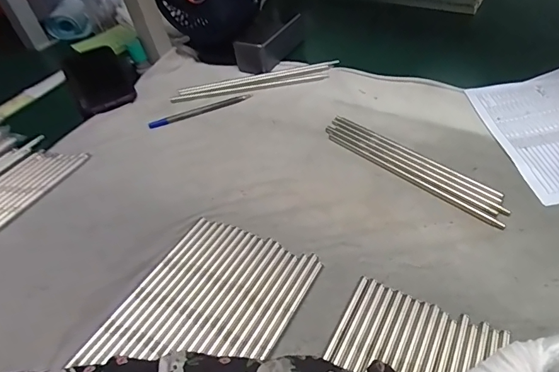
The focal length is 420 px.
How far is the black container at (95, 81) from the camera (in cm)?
68.8
